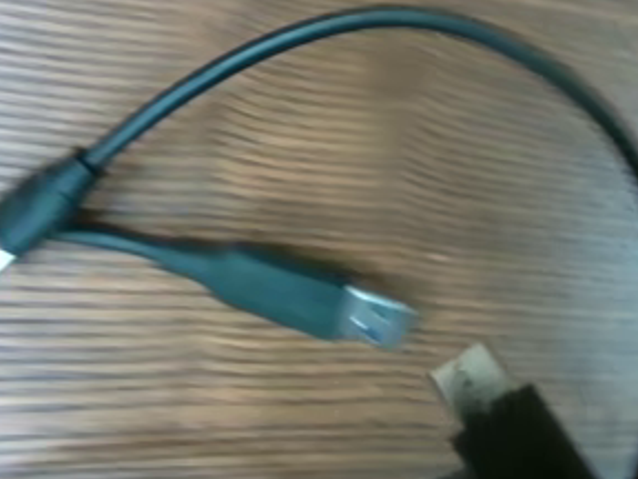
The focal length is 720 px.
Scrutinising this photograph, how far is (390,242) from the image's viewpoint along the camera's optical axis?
0.513ft

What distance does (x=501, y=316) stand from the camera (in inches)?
6.44

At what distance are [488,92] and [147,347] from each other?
0.088 metres

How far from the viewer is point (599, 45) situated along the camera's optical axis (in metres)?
0.155

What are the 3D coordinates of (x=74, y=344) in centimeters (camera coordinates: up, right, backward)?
(-2.1, -4.6, -15.1)

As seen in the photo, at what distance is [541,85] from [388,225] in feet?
0.151

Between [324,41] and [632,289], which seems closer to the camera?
[324,41]

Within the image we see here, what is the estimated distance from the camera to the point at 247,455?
6.32 inches

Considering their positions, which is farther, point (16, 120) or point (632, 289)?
point (632, 289)

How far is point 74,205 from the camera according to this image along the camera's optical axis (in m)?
0.144

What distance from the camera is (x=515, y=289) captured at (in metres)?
0.163

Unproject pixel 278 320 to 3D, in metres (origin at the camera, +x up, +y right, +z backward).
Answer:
(-0.017, -0.008, -0.155)

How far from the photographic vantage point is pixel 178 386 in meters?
0.155

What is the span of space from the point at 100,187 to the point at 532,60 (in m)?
0.091

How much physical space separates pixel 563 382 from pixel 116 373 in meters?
0.101

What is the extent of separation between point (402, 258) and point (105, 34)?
0.071 m

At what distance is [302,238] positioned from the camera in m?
0.153

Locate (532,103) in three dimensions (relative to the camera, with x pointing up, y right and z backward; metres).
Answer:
(0.030, 0.047, -0.155)

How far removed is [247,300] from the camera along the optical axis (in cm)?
15.3

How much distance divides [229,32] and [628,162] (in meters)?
0.093
